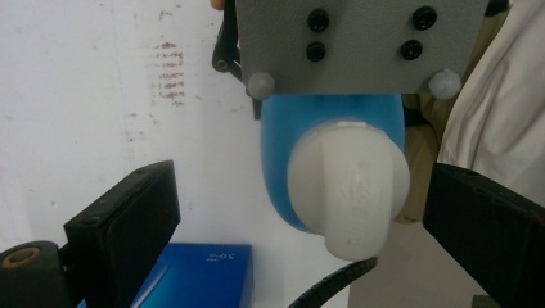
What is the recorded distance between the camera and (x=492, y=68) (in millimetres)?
363

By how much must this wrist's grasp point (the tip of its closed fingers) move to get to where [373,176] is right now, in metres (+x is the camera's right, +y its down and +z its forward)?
(0.017, -0.002, -0.040)

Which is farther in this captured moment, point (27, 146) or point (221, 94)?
point (27, 146)

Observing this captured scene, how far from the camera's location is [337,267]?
1.272 ft

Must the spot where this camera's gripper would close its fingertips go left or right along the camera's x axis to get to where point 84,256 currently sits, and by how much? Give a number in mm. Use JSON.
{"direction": "left", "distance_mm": 50}

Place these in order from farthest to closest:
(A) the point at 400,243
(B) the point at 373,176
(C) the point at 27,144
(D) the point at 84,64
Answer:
(A) the point at 400,243, (C) the point at 27,144, (D) the point at 84,64, (B) the point at 373,176

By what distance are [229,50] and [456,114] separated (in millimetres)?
383

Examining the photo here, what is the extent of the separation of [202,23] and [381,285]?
116.1cm

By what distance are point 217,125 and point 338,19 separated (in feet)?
0.98

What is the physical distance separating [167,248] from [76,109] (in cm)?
21.0

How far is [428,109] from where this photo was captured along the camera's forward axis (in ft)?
1.41

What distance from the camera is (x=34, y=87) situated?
33.7 centimetres

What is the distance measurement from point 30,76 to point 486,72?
57.9cm

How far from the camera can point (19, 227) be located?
15.27 inches

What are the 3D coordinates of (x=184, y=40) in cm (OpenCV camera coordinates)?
(-10.1, -13.1, 31.8)

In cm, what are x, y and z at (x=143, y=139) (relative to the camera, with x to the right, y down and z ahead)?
(-16.2, -1.9, 34.9)

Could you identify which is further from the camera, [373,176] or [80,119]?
[80,119]

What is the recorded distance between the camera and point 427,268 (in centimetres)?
107.8

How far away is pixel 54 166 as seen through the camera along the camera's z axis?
36.2cm

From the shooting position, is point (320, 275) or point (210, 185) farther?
point (320, 275)

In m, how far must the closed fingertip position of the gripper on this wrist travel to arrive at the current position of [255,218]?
0.27

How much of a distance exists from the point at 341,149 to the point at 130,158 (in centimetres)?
34.3

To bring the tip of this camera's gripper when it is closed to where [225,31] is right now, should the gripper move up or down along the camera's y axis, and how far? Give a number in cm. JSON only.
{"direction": "up", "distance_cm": 6.1}

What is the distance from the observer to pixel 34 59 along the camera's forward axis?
32.9 cm

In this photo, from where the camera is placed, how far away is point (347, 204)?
75mm

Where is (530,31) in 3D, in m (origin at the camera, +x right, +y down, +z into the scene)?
(0.315, -0.151, 0.341)

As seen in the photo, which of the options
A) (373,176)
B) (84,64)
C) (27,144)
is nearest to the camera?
(373,176)
